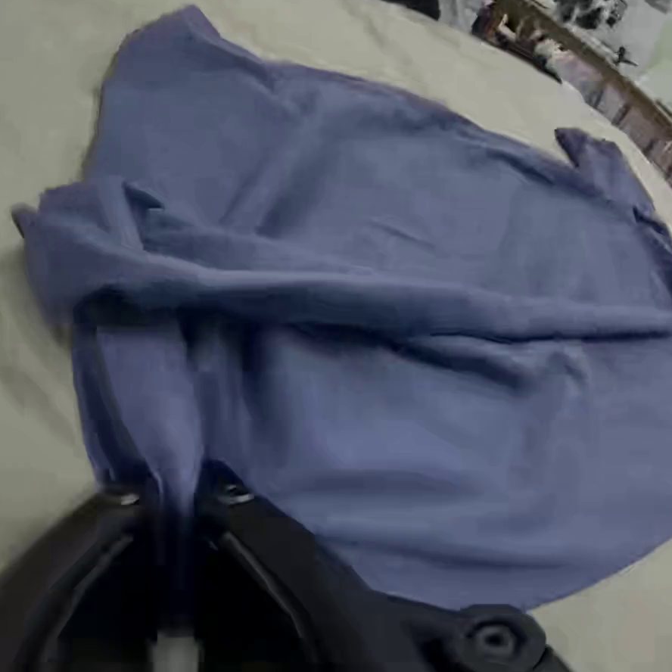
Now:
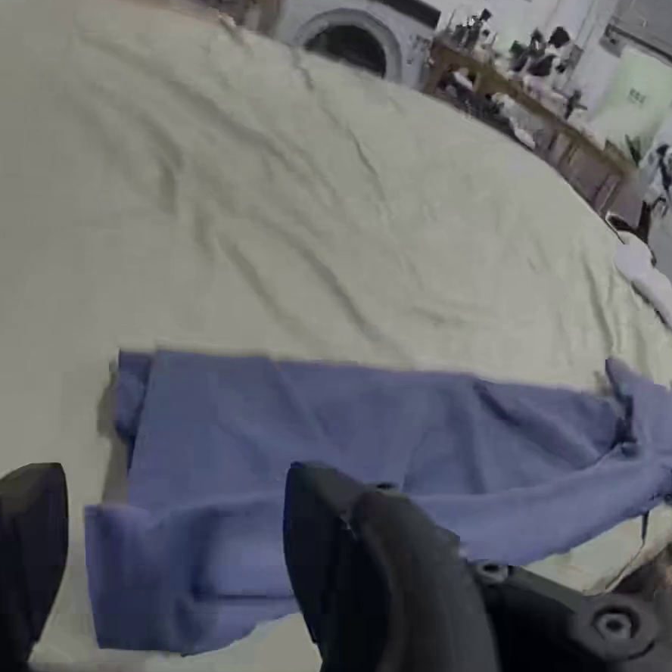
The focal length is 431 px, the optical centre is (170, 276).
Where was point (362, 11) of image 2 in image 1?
out of view
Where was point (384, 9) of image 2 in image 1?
out of view
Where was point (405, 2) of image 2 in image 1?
out of view
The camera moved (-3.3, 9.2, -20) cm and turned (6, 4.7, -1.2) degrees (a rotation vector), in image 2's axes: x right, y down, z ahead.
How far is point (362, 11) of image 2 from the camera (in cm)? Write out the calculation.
Match in image 1: out of view, so can't triangulate
Depth by eye ≈ 129.1 cm
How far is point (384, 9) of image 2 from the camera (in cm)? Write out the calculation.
Match in image 1: out of view, so can't triangulate
Depth by eye ≈ 126.5 cm
